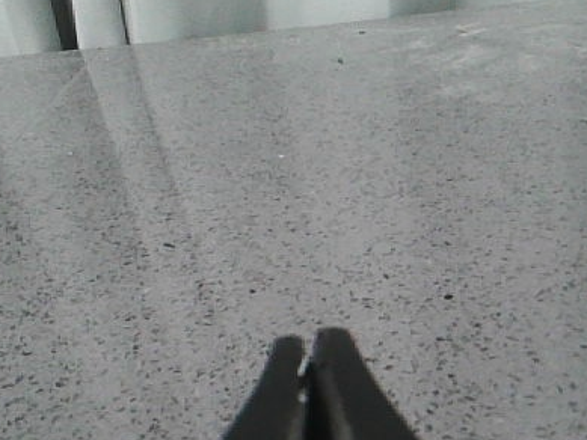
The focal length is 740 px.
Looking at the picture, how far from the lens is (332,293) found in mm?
282

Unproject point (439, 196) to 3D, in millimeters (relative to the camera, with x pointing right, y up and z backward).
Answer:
(67, 11, -339)

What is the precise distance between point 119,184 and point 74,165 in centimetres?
4.8

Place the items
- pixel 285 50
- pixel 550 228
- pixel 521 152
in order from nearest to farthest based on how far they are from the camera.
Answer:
pixel 550 228, pixel 521 152, pixel 285 50

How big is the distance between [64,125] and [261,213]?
19.9 centimetres

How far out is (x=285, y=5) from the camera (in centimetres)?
64.7

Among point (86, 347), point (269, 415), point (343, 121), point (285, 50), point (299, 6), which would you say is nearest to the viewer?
point (269, 415)

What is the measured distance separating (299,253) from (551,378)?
11.6cm

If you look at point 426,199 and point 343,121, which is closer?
point 426,199

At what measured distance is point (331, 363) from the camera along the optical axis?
101mm

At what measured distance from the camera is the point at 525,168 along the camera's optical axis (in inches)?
13.98

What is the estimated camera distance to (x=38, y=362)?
0.267 m

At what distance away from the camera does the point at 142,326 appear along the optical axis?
0.278m

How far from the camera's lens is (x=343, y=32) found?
0.612m

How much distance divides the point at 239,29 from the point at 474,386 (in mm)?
495

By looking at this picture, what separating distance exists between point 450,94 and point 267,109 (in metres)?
0.115

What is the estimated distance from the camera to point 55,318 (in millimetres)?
289

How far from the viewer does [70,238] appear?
345 mm

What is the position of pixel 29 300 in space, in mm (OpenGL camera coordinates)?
(-105, -32, -302)

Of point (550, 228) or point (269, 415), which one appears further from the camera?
point (550, 228)

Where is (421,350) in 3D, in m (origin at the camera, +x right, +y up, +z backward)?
(0.042, -0.043, -0.247)

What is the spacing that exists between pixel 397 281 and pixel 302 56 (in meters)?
0.318

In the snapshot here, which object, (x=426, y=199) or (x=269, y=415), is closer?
(x=269, y=415)
